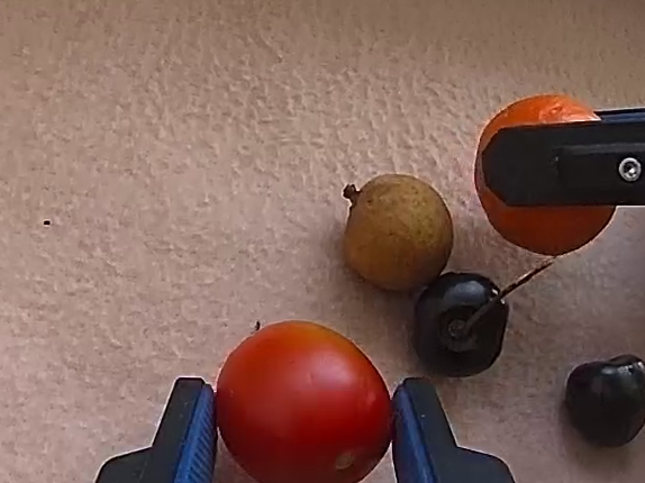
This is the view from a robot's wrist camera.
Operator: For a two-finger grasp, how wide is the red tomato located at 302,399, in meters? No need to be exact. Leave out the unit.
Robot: 0.03
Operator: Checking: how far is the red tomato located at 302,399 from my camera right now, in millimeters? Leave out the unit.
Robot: 109
